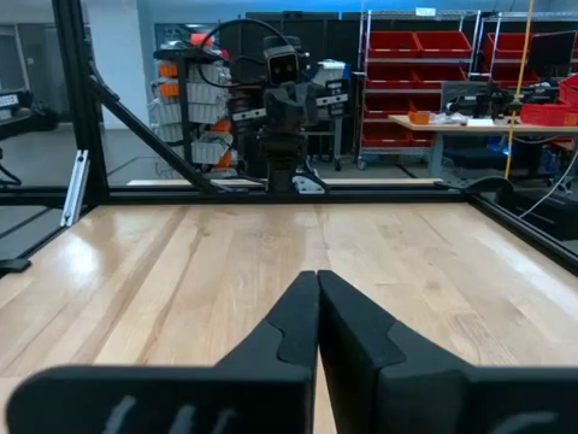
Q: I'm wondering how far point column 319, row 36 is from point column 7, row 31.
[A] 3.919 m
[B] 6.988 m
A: [A] 3.919 m
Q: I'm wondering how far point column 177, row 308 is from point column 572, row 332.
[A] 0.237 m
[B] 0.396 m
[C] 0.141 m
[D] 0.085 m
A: [B] 0.396 m
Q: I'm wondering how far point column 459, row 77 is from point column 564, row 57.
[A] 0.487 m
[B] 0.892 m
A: [B] 0.892 m
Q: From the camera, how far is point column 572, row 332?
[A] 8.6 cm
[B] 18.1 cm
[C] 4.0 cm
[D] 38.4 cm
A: [D] 38.4 cm
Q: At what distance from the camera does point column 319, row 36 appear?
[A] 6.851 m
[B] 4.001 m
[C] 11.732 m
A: [B] 4.001 m
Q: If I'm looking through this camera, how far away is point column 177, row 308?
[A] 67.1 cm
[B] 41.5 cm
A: [B] 41.5 cm
